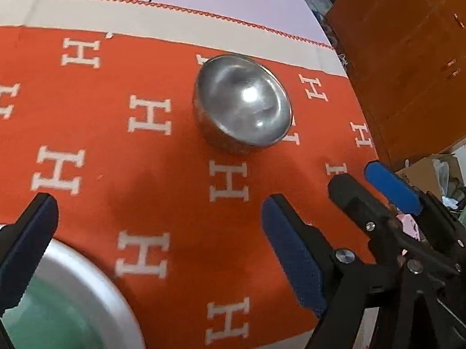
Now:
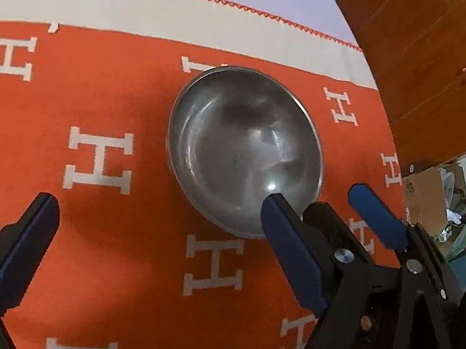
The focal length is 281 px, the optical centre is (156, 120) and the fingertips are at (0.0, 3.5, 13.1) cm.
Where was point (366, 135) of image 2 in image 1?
[336, 108]
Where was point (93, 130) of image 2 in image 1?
[145, 98]
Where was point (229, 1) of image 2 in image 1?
[227, 17]
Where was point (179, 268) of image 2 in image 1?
[206, 182]
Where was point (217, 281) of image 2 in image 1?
[231, 193]
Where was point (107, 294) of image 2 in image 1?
[160, 199]
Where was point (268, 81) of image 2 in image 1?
[251, 64]
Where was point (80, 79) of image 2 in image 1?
[132, 67]
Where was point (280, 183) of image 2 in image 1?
[263, 120]
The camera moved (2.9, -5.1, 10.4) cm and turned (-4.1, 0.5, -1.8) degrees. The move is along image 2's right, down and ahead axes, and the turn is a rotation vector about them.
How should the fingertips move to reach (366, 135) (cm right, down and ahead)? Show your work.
Same point in image 1: (336, 108)
Lens distortion: too large to triangulate
Depth: about 24.3 cm
Right of the camera: about 22.8 cm
Down from the camera: about 1.6 cm
Offset = (right, down, depth) - fingertips = (22.8, 1.6, 24.3) - (0.0, 3.5, 13.1) = (22.8, -1.9, 11.2) cm
Between the fingers? no
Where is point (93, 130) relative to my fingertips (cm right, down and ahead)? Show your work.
Same point in image 1: (145, 98)
Lens distortion: small
Without the rotation = (145, 98) rotated by (4.1, -0.5, 1.8) degrees = (143, 77)
Shift in y = 77 - 130 = -53 px
Pixels from centre = 77 - 120 = -43 px
Depth = (focal length * move down - pixels from centre * move ahead) / shift = (281 * (-5.1) - (-43) * 10.4) / (-53) = (-1433.1 - (-447.2)) / (-53) = -985.9 / (-53) = 18.6 cm
Right of the camera: about -4.3 cm
Down from the camera: about 0.6 cm
Offset = (right, down, depth) - fingertips = (-4.3, 0.6, 18.6) - (0.0, 3.5, 13.1) = (-4.3, -2.9, 5.5) cm
Between the fingers? no
